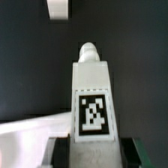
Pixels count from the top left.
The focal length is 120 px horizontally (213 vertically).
Question: How much extra depth does the spot at (156,88) have over the spot at (29,118)? Reply in plain English.
Answer: 3.3 cm, approximately.

Question: Given the spot at (5,158) and the spot at (126,93), return the one farther from the camera. Reply in plain English.
Answer: The spot at (126,93) sits farther back.

Question: Checking: how far is the spot at (140,79) from my camera right now? Reply in plain English.
Answer: The camera is 20.6 cm from the spot at (140,79).

Question: From the spot at (140,79), how far is the spot at (126,93)? Reply in plain English.
Answer: About 3.0 cm apart.

Question: What's the depth of the spot at (86,26) in this frame? Reply in plain English.
Answer: That's 20.3 cm.

Question: Distance of the spot at (66,20) from the lens? Reply in plain English.
Answer: Estimated at 19.9 cm.

